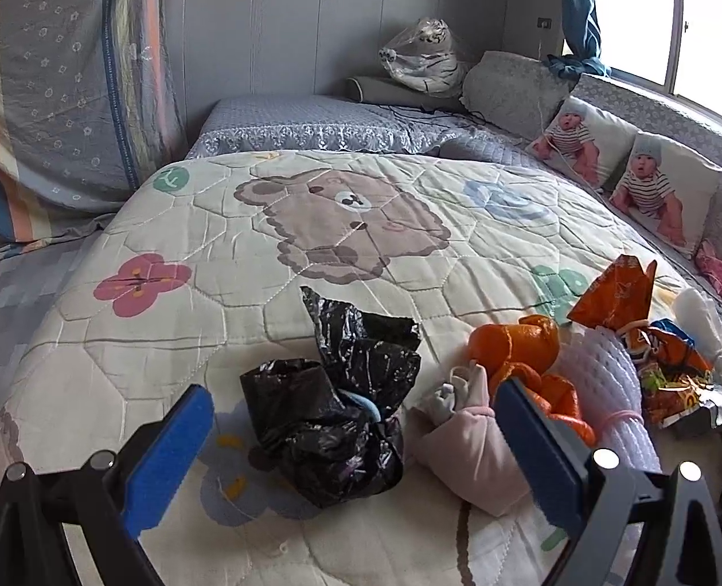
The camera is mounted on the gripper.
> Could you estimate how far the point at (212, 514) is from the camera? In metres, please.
Maybe 0.127 metres.
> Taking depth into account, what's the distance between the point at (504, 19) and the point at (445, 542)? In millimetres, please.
Around 2941 millimetres, point to point.
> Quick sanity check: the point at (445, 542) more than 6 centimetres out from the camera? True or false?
true
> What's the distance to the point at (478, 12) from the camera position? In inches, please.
Looks like 70.8 inches.
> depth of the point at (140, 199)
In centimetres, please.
Somewhere near 36.7 centimetres.
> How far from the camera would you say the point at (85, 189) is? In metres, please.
Roughly 1.306 metres.
